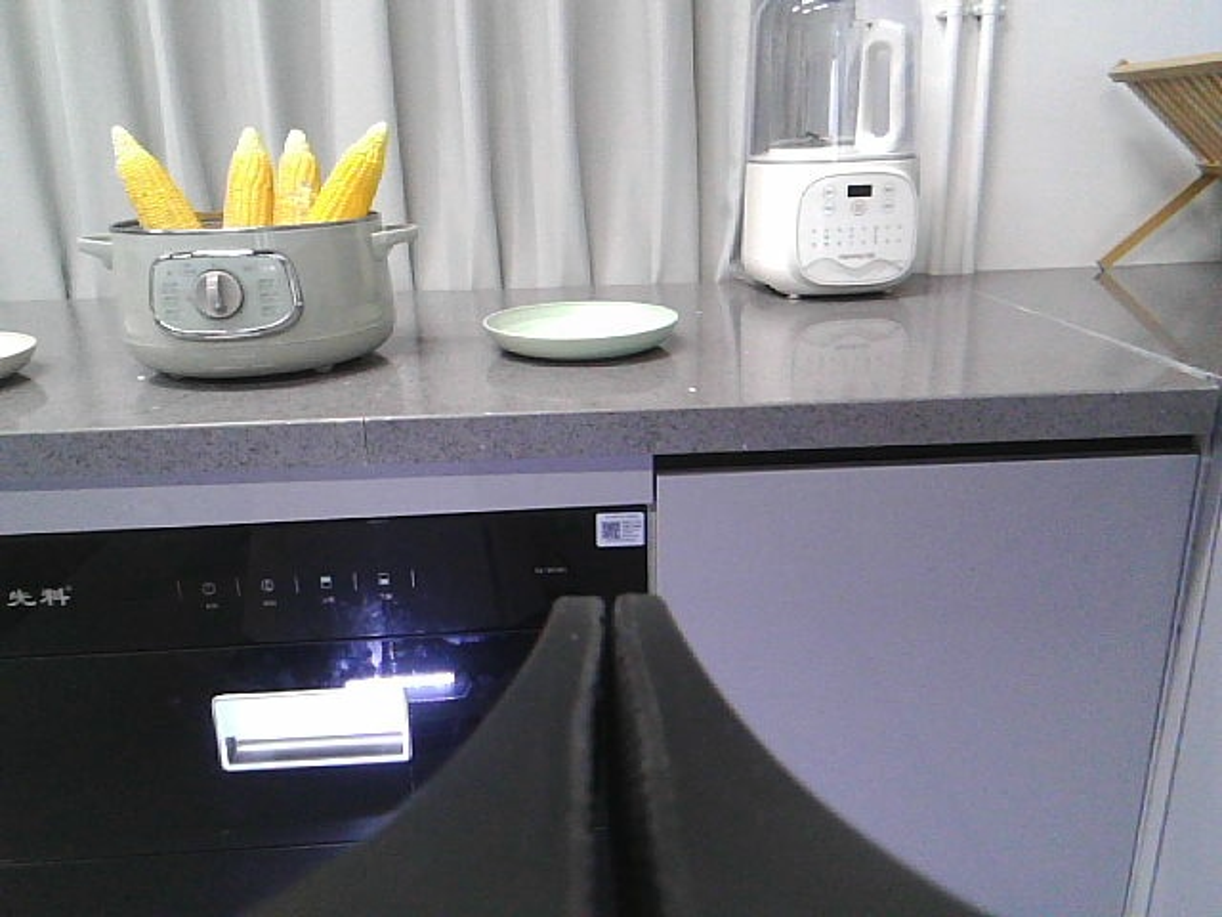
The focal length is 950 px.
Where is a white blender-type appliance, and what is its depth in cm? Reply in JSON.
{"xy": [835, 153], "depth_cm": 113.7}
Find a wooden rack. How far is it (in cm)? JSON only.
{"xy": [1165, 113], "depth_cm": 123.5}
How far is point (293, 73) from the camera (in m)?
1.247
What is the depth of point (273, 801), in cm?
84.9
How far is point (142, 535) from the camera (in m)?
0.765
